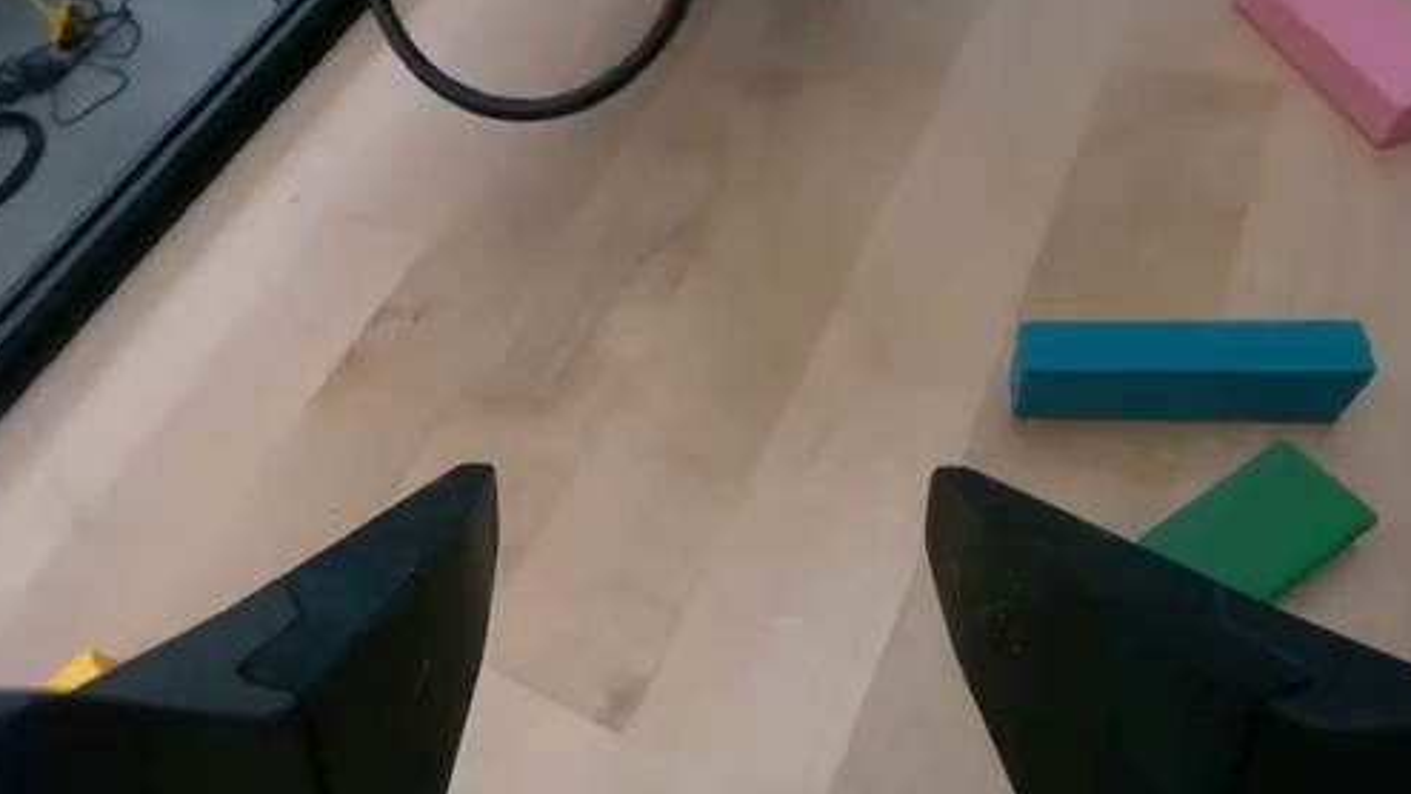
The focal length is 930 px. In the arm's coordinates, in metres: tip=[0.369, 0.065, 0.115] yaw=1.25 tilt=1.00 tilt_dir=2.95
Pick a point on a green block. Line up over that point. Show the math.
Green block: at (1258, 518)
Going straight down, the gripper lands at: (783, 763)
Offset right in the picture ≈ 0.107 m
Offset up in the picture ≈ 0.041 m
Picture right, in the arm's axes = (cos(yaw), sin(yaw)) = (cos(1.25), sin(1.25)) = (0.315, 0.949)
Picture up, in the arm's axes = (-sin(yaw), cos(yaw)) = (-0.949, 0.315)
Move = offset right × picture right + offset up × picture up = 0.107 × (0.315, 0.949) + 0.041 × (-0.949, 0.315) = (-0.005, 0.114) m
Goal = tip + move = (0.369, 0.065) + (-0.005, 0.114) = (0.364, 0.179) m
Distance to move = √((-0.005)² + 0.114²) = 0.114 m
Already lined up (within 0.02 m)? 0.114 ≥ 0.02, so no
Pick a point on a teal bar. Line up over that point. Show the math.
Teal bar: at (1192, 372)
Going straight down, the gripper lands at: (783, 763)
Offset right in the picture ≈ 0.101 m
Offset up in the picture ≈ 0.073 m
Picture right, in the arm's axes = (cos(yaw), sin(yaw)) = (cos(1.25), sin(1.25)) = (0.315, 0.949)
Picture up, in the arm's axes = (-sin(yaw), cos(yaw)) = (-0.949, 0.315)
Move = offset right × picture right + offset up × picture up = 0.101 × (0.315, 0.949) + 0.073 × (-0.949, 0.315) = (-0.037, 0.119) m
Goal = tip + move = (0.369, 0.065) + (-0.037, 0.119) = (0.332, 0.184) m
Distance to move = √((-0.037)² + 0.119²) = 0.125 m
Already lined up (within 0.02 m)? 0.125 ≥ 0.02, so no
